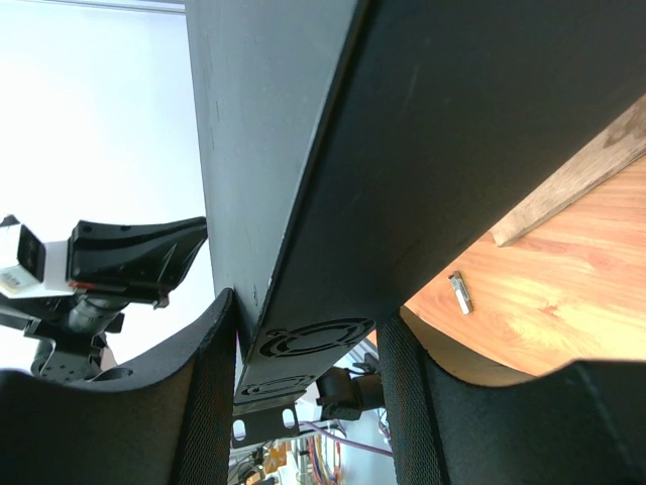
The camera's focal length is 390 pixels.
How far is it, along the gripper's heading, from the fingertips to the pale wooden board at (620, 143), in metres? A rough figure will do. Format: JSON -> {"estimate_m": 0.17}
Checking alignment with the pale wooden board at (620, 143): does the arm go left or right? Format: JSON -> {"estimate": "right"}
